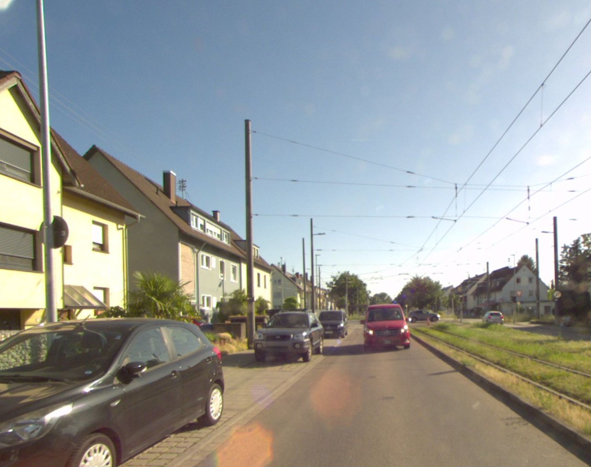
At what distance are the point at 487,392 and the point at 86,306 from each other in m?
15.1

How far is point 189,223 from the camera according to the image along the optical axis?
30087mm

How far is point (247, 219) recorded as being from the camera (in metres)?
19.1

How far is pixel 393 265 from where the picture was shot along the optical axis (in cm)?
3644

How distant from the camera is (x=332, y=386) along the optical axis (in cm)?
918

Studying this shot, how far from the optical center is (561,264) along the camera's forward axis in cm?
3704

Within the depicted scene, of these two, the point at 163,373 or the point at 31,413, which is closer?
the point at 31,413

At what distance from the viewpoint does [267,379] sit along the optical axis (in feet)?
34.6

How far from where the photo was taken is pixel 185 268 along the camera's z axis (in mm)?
28082

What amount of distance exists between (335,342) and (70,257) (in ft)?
43.0

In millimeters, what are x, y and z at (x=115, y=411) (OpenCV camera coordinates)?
(-1613, 1640, 3972)

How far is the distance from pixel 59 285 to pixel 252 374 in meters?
8.10

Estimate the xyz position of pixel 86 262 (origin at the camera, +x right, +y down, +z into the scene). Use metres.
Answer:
(-8.19, 1.39, 19.01)

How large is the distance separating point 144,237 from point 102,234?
24.1 feet

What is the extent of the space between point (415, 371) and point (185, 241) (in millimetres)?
20025

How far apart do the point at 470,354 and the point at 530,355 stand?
2.10 meters

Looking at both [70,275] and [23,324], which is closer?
[23,324]

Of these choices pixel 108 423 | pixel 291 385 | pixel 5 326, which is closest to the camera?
pixel 108 423

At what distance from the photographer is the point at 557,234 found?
114ft

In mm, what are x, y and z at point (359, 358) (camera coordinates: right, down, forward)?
(2359, 4491, 14443)

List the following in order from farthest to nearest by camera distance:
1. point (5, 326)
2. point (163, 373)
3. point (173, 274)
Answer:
point (173, 274), point (5, 326), point (163, 373)

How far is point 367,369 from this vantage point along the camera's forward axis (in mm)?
11405

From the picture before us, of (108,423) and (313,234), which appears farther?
(313,234)
